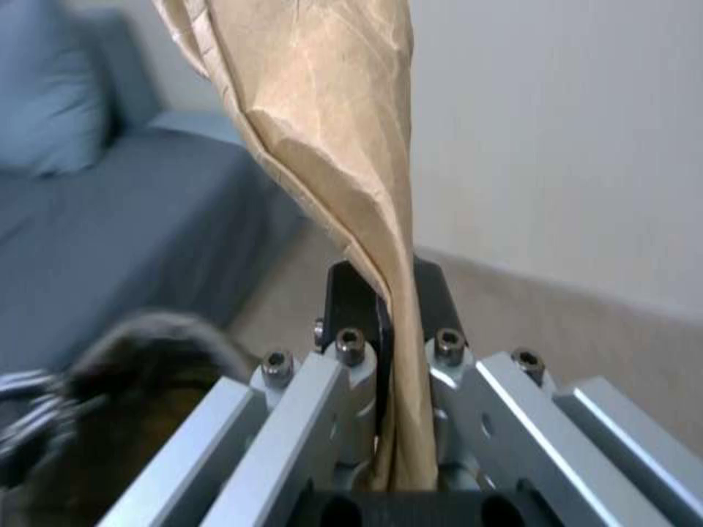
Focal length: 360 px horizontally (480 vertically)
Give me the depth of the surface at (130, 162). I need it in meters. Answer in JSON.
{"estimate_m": 1.143}
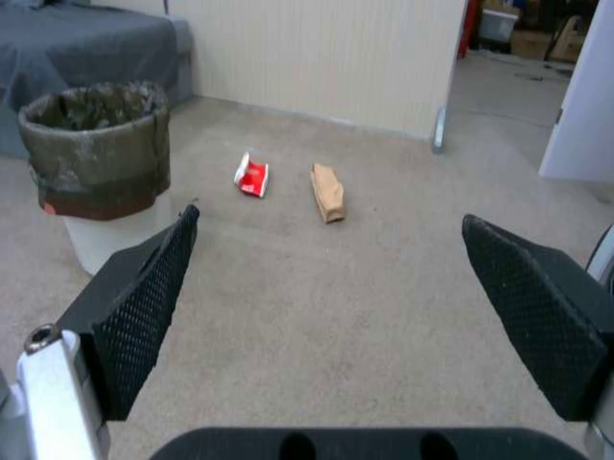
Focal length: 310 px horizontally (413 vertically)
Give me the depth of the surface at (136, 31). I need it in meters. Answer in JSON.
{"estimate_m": 1.183}
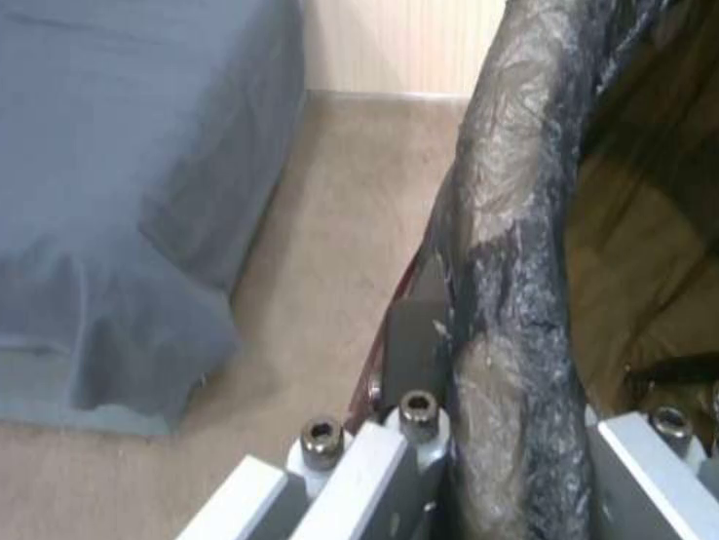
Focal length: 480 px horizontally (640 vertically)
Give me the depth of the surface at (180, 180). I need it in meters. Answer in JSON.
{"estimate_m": 0.550}
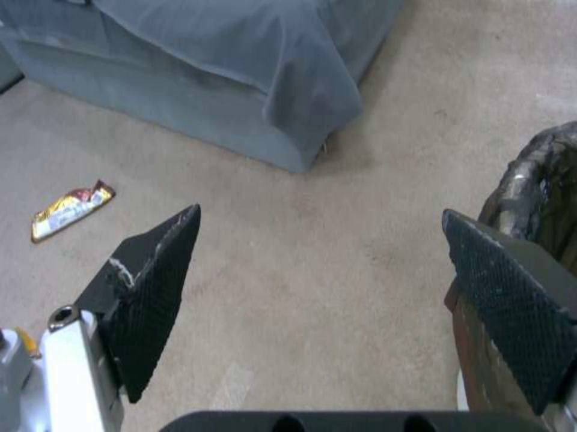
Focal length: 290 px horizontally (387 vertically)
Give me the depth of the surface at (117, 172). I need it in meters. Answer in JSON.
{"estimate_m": 0.812}
